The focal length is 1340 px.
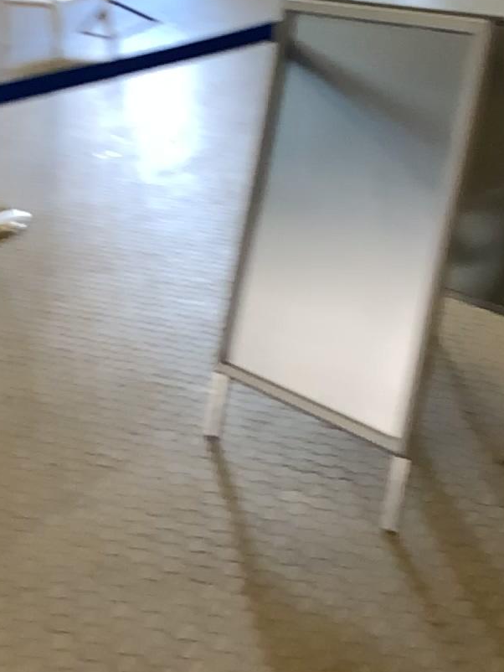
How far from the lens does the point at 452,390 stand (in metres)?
3.32

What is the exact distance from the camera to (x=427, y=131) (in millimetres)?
2659

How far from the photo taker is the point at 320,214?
9.59 ft

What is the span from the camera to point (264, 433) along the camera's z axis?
3.20 meters

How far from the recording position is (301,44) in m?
2.93

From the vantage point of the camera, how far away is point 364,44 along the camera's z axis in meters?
2.80

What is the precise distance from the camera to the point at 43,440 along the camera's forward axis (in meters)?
3.29

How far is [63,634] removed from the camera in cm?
257

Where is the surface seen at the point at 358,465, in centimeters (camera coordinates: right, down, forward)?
(24, 29, 301)

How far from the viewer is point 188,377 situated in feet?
11.6
